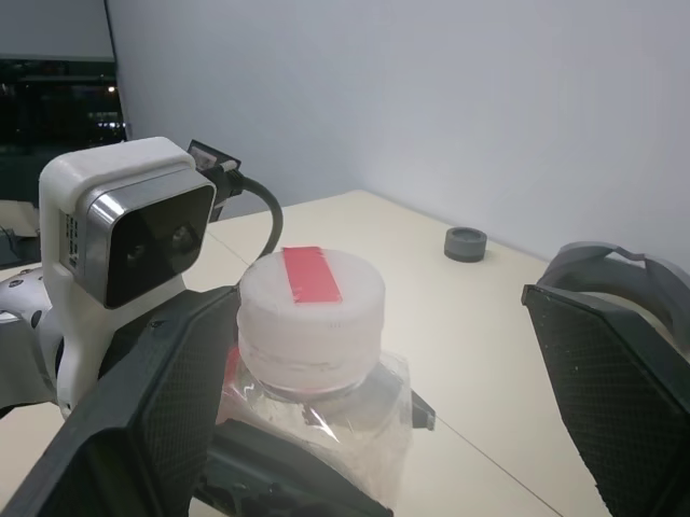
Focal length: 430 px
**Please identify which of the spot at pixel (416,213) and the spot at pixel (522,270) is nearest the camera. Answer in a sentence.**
The spot at pixel (522,270) is nearer.

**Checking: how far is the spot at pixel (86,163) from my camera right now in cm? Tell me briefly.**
About 11.8 cm from the camera.

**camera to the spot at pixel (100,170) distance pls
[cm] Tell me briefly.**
Roughly 11.7 cm.

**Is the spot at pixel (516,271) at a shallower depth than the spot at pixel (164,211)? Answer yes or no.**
No

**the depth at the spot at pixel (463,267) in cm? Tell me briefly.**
Approximately 60.2 cm.

